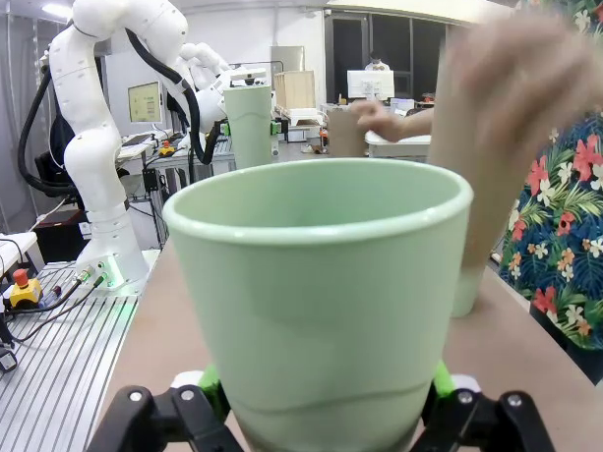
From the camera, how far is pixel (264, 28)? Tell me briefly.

Depth: 576.9 cm.

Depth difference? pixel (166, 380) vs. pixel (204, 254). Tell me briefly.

Pixel (166, 380) is 31.6 cm farther back.

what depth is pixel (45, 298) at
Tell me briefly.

Pixel (45, 298) sits about 73.9 cm away.

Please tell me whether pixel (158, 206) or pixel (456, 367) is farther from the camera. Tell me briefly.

Probably pixel (158, 206).

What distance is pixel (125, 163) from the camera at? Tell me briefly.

I'd say 239.7 cm.

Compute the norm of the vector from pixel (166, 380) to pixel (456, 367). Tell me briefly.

approx 35.7 cm

